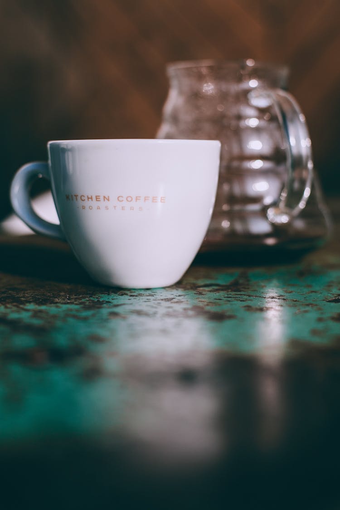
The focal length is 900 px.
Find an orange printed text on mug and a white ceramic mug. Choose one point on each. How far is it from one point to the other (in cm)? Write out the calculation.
Orange printed text on mug: pixel (113, 201), depth ≈ 49.5 cm
White ceramic mug: pixel (127, 205), depth ≈ 49.4 cm
Difference in the image plane ≈ 0.8 cm
Depth difference = 49.5 - 49.4 = 0.1 cm
Total distance = √(difference in the image plane² + depth difference²) = √(0.8² + 0.1²) = 0.8 cm
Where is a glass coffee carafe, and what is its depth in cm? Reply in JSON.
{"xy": [250, 152], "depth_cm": 60.1}
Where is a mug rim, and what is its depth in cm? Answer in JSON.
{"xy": [131, 141], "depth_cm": 48.3}
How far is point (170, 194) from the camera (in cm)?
49.7
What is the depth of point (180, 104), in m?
0.624
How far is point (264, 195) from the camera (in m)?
0.595
